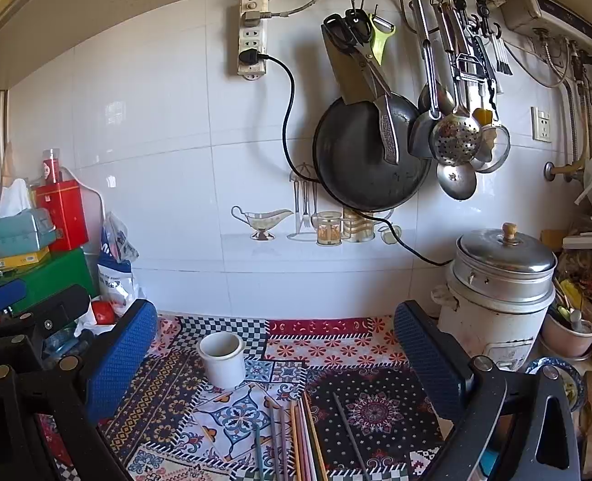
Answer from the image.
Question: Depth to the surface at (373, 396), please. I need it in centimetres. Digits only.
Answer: 47.7

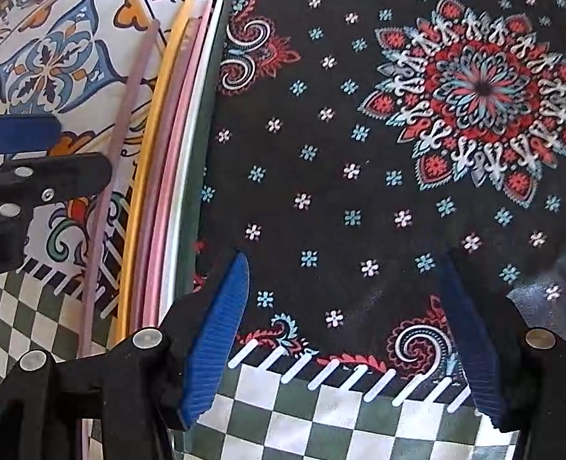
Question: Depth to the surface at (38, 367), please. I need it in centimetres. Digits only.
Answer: 7.0

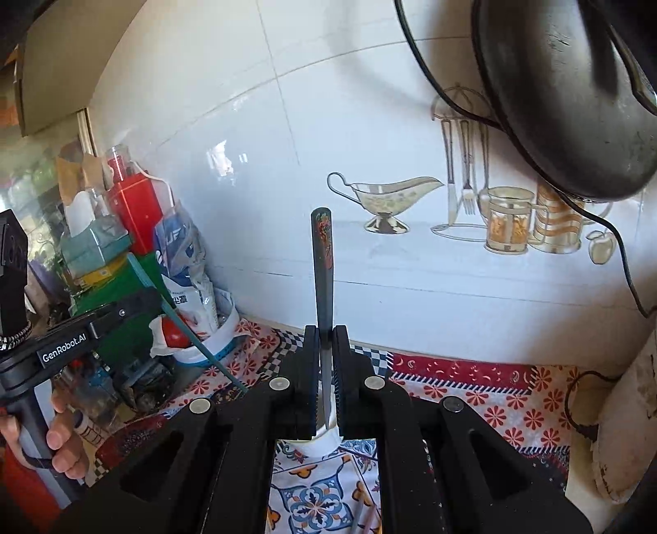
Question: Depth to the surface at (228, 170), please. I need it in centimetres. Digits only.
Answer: 35.6

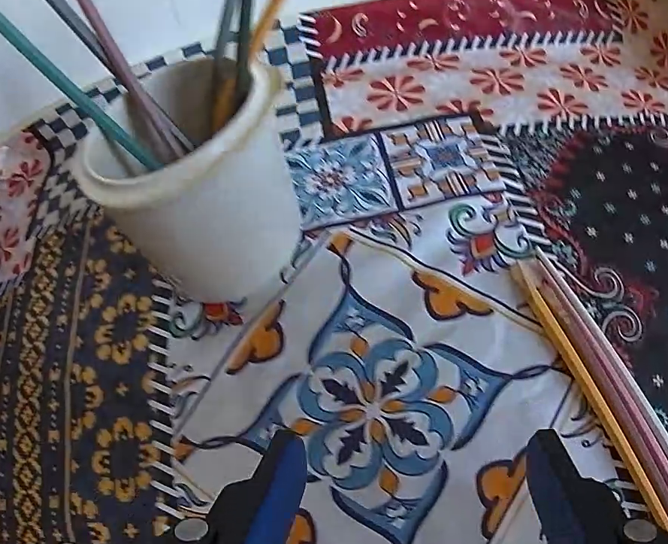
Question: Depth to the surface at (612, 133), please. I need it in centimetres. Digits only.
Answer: 26.0

